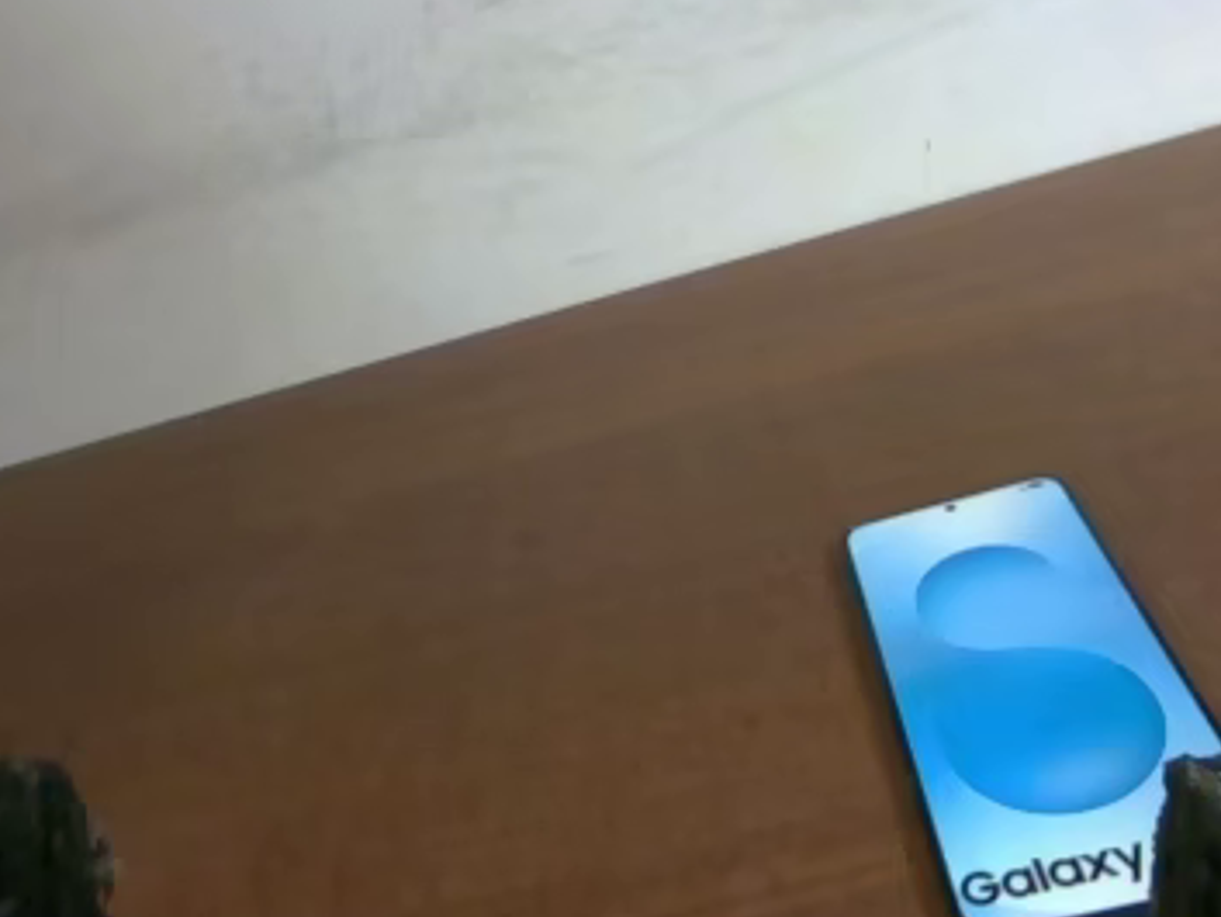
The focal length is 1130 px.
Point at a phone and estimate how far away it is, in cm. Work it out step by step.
Location: (1049, 707)
Edges: (907, 753), (1179, 673)
Size in the image = √((1179 − 907)² + (753 − 673)²) = 284 px
True size ≈ 7.5 cm
Depth = focal length × true size ÷ size in the image = 1130 × 7.5 ÷ 284 = 29.8 cm
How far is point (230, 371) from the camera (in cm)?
65.1
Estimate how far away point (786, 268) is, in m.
0.595
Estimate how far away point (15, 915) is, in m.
0.084
